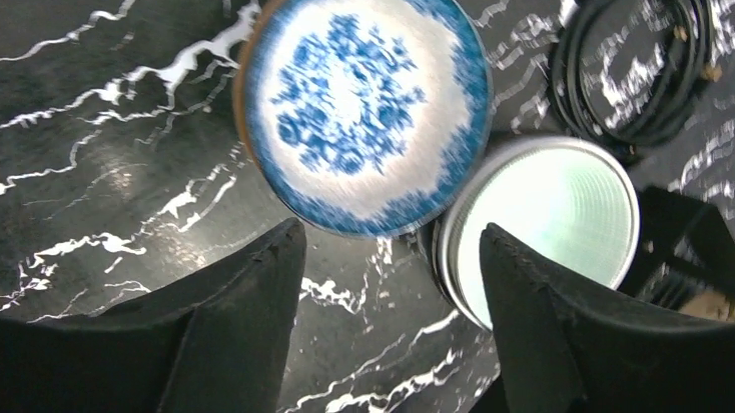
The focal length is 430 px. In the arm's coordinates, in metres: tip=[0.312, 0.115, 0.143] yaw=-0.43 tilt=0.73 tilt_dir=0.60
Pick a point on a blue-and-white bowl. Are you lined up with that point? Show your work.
Blue-and-white bowl: at (362, 85)
Spot straight below the gripper: (330, 177)
Gap right in the image ≈ 0.023 m
Gap up in the image ≈ 0.044 m
Image right, in the arm's axes = (cos(yaw), sin(yaw)) = (cos(-0.43), sin(-0.43)) = (0.909, -0.417)
Image up, in the arm's axes = (-sin(yaw), cos(yaw)) = (0.417, 0.909)
Move = gap right * image right + gap up * image up = 0.023 * (0.909, -0.417) + 0.044 * (0.417, 0.909) = (0.039, 0.030) m
New position = tip + move = (0.312, 0.115) + (0.039, 0.030) = (0.351, 0.145) m
Distance to move = sqrt(0.039^2 + 0.030^2) = 0.049 m
Lined up (within 0.02 m)? 0.049 >= 0.02, so no
